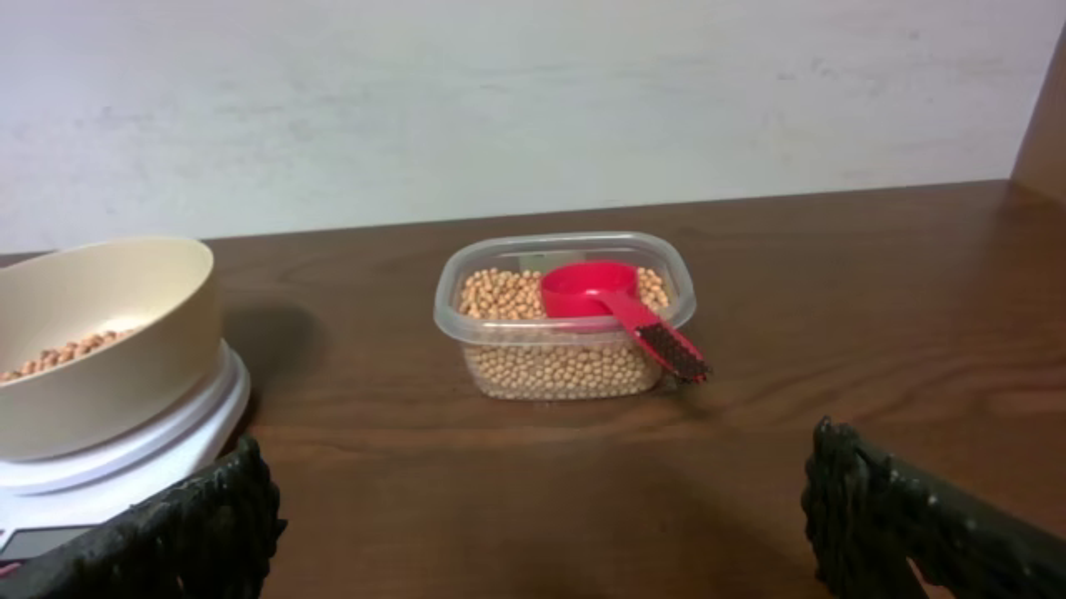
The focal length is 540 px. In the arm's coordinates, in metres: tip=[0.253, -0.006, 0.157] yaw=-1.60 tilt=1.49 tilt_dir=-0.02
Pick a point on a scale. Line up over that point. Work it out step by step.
Scale: pixel (69, 491)
Going straight down, the gripper lands: below the picture
Gap right in the picture ~ -0.257 m
Gap up in the picture ~ 0.130 m
Picture right, in the arm's axes = (cos(yaw), sin(yaw)) = (cos(-1.60), sin(-1.60)) = (-0.029, -1.000)
Picture up, in the arm's axes = (-sin(yaw), cos(yaw)) = (1.000, -0.029)
Move = gap right * picture right + gap up * picture up = -0.257 * (-0.029, -1.000) + 0.130 * (1.000, -0.029) = (0.137, 0.253) m
Target = tip + move = (0.253, -0.006) + (0.137, 0.253) = (0.390, 0.247) m
Distance to move = sqrt(0.137**2 + 0.253**2) = 0.288 m
Already lined up (within 0.02 m)? 0.288 >= 0.02, so no
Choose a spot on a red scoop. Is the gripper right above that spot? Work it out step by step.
Red scoop: pixel (575, 300)
Going straight down, the gripper lands: below the picture
Gap right in the picture ~ 0.020 m
Gap up in the picture ~ 0.216 m
Picture right, in the arm's axes = (cos(yaw), sin(yaw)) = (cos(-1.60), sin(-1.60)) = (-0.029, -1.000)
Picture up, in the arm's axes = (-sin(yaw), cos(yaw)) = (1.000, -0.029)
Move = gap right * picture right + gap up * picture up = 0.020 * (-0.029, -1.000) + 0.216 * (1.000, -0.029) = (0.215, -0.026) m
Target = tip + move = (0.253, -0.006) + (0.215, -0.026) = (0.468, -0.032) m
Distance to move = sqrt(0.215**2 + (-0.026)**2) = 0.217 m
Lined up (within 0.02 m)? 0.217 >= 0.02, so no
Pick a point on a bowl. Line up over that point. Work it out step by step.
Bowl: pixel (130, 283)
Going straight down, the gripper lands: below the picture
Gap right in the picture ~ -0.287 m
Gap up in the picture ~ 0.262 m
Picture right, in the arm's axes = (cos(yaw), sin(yaw)) = (cos(-1.60), sin(-1.60)) = (-0.029, -1.000)
Picture up, in the arm's axes = (-sin(yaw), cos(yaw)) = (1.000, -0.029)
Move = gap right * picture right + gap up * picture up = -0.287 * (-0.029, -1.000) + 0.262 * (1.000, -0.029) = (0.270, 0.279) m
Target = tip + move = (0.253, -0.006) + (0.270, 0.279) = (0.523, 0.273) m
Distance to move = sqrt(0.270**2 + 0.279**2) = 0.388 m
Already lined up (within 0.02 m)? 0.388 >= 0.02, so no
